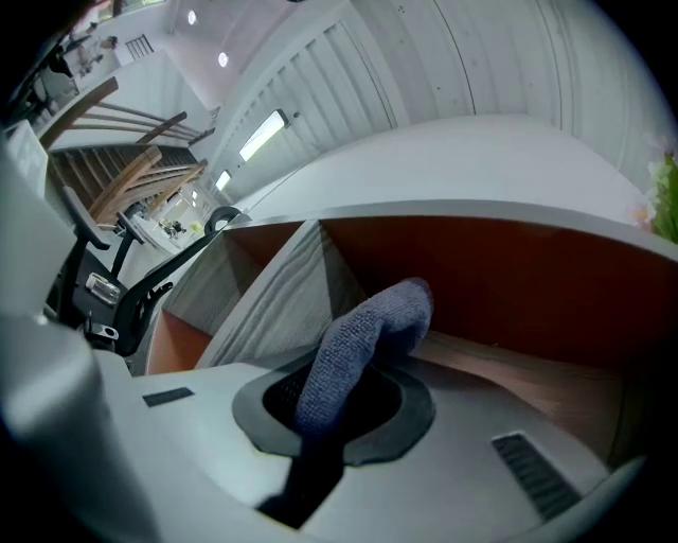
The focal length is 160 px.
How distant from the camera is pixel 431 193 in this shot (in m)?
0.277

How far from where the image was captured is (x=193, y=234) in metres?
1.398

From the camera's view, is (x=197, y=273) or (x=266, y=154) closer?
(x=197, y=273)

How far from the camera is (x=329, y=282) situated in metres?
0.107

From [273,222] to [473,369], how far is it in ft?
0.707

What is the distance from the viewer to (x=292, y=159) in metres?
1.861

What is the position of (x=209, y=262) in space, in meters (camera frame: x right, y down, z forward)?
(-0.268, -0.010, 0.275)

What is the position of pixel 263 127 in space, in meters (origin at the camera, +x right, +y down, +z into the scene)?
(-0.889, -1.618, 1.400)

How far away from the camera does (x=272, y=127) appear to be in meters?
1.364

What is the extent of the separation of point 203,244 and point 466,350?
68.4 cm

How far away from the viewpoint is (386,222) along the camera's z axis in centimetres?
6.6

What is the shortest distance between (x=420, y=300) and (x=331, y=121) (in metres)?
1.883

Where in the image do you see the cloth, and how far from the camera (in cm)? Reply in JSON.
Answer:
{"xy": [366, 340], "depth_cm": 6.2}

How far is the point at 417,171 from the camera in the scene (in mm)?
358

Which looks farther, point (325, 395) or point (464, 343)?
point (464, 343)

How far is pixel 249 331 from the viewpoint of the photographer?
67 millimetres

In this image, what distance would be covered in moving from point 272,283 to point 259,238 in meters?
0.134

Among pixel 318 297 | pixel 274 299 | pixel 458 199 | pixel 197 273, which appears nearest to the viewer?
pixel 458 199
